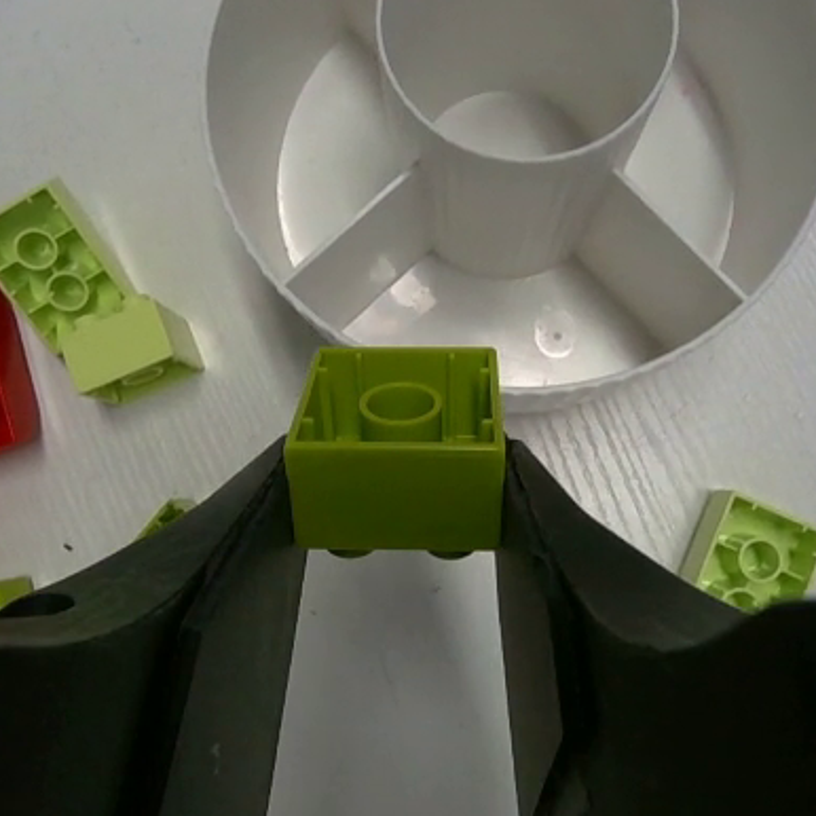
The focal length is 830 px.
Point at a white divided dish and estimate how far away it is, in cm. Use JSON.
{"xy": [525, 83], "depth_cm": 25.7}
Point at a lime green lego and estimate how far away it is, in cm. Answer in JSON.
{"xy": [392, 453], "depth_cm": 11.9}
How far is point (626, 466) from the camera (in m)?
0.271
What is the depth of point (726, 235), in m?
0.252
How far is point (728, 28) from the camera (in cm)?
22.6
